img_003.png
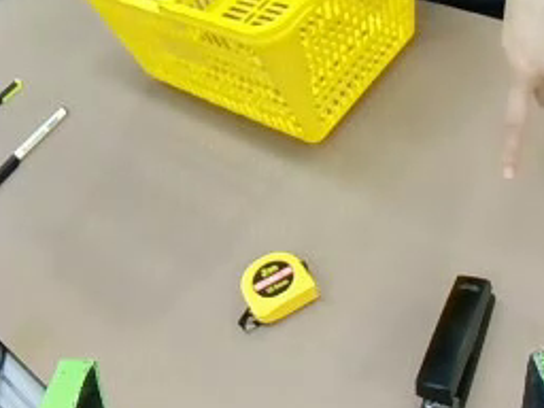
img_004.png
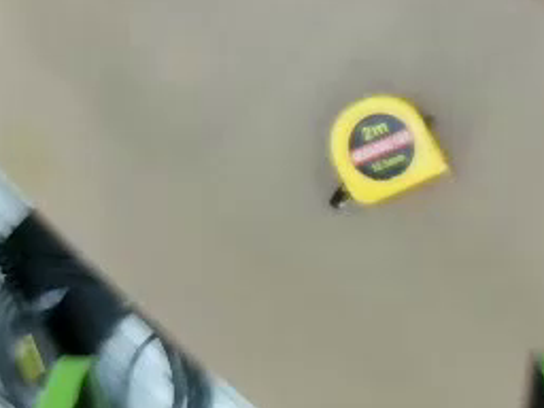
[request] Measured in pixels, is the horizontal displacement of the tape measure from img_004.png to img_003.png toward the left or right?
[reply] left
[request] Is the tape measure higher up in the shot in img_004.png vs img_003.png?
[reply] yes
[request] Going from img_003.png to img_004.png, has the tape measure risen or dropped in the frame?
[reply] risen
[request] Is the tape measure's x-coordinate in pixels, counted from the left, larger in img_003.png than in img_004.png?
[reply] no
